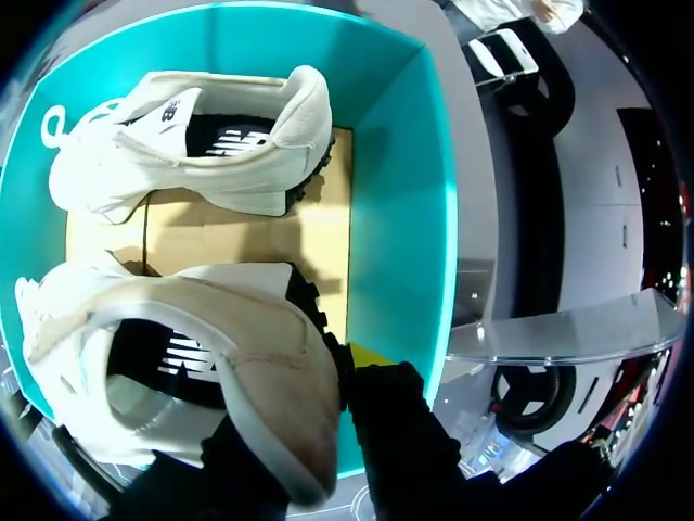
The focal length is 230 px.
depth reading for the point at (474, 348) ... 32 cm
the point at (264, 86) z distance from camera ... 11 cm
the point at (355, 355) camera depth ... 9 cm
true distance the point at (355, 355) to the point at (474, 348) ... 34 cm
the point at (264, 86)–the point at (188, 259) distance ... 16 cm
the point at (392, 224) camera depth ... 16 cm
